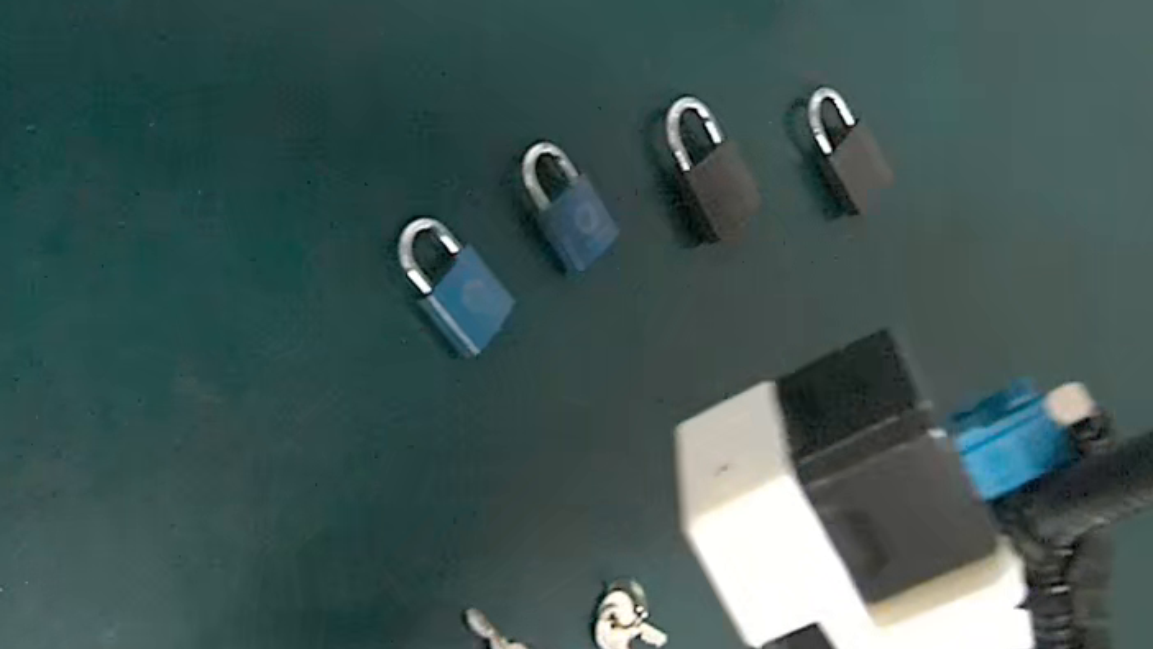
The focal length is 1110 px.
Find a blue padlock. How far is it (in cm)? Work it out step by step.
Pixel: (465, 299)
Edges: (407, 223), (493, 338)
Size in pixels = √((493 − 407)² + (338 − 223)²) = 144 px
Physical size ≈ 4.4 cm
Distance = focal length × physical size ÷ size in pixels = 1110 × 4.4 ÷ 144 = 33.9 cm
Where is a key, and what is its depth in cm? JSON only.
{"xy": [618, 621], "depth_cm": 36.9}
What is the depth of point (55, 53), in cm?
29.7
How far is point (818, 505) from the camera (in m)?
0.179
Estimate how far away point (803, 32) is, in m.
0.493
